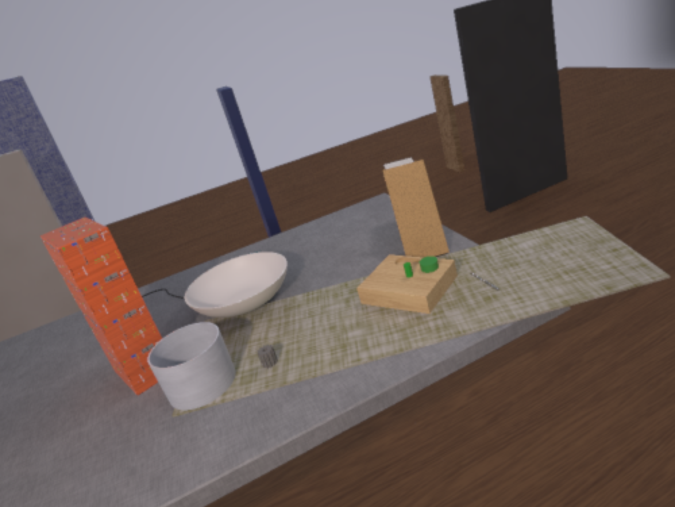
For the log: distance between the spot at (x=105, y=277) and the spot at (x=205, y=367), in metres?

Approximately 0.167 m.

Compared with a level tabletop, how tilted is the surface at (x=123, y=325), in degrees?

Approximately 90°.

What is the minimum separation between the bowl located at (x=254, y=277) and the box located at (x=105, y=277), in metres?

Approximately 0.066 m.

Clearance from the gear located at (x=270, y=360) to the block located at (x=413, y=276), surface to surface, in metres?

Approximately 0.145 m.

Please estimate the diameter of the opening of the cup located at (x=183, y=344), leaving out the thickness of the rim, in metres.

Approximately 0.084 m.

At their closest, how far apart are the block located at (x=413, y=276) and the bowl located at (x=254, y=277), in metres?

Approximately 0.131 m.

